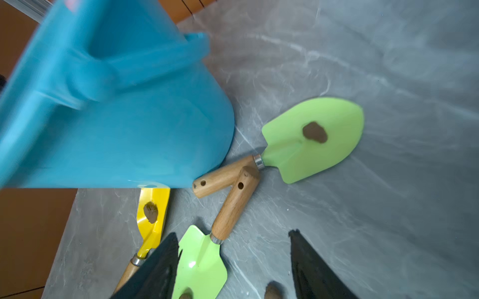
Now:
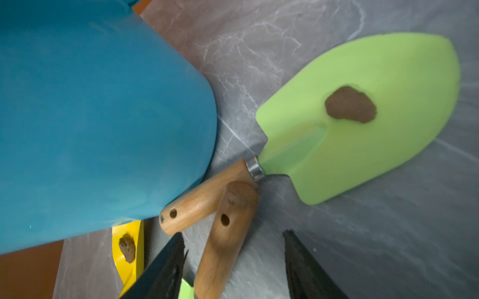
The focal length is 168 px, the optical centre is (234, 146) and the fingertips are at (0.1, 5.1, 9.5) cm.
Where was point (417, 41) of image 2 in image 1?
[349, 106]
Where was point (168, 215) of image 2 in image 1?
[199, 184]
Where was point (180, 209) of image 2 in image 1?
[208, 181]
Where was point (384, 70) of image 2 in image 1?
[333, 116]
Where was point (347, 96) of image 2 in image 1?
[314, 127]
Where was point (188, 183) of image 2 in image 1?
[209, 167]
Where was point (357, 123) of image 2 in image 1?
[317, 142]
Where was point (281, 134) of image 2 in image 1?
[276, 143]
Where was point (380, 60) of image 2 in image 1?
[332, 111]
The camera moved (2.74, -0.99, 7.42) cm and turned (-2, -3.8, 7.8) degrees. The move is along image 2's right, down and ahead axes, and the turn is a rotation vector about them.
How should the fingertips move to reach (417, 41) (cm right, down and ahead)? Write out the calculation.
Same point in image 1: (349, 106)
Lens distortion: small
Corrected for the turn = (349, 106) rotated by (2, 3.8, -7.8) degrees = (360, 81)
Parallax in x = 360 − 417 = -57 px
Pixels from centre = 360 − 234 = 126 px
Depth = (focal length × move right − pixels from centre × move ahead) ÷ parallax = (168 × 2.74 − 126 × 7.42) ÷ (-57) = (460.32 − 934.92) ÷ (-57) = -474.6 ÷ (-57) = 8.3 cm
Right of the camera ≈ 9.1 cm
Down from the camera ≈ -4.8 cm
From the fingertips = (right, down, depth) − fingertips = (9.1, -4.8, 8.3) − (0.1, 5.1, 9.5) = (9.0, -9.9, -1.2) cm
Between the fingers? no
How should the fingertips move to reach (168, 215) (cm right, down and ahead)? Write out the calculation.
Same point in image 1: (199, 184)
Lens distortion: small
Corrected for the turn = (199, 184) rotated by (2, 3.8, -7.8) degrees = (216, 181)
Parallax in x = 216 − 168 = 48 px
Pixels from centre = 216 − 234 = -18 px
Depth = (focal length × move right − pixels from centre × move ahead) ÷ parallax = (168 × 2.74 − (-18) × 7.42) ÷ 48 = (460.32 − (-133.56)) ÷ 48 = 593.88 ÷ 48 = 12.4 cm
Right of the camera ≈ -4.9 cm
Down from the camera ≈ 4.8 cm
From the fingertips = (right, down, depth) − fingertips = (-4.9, 4.8, 12.4) − (0.1, 5.1, 9.5) = (-5.0, -0.3, 2.9) cm
Between the fingers? no
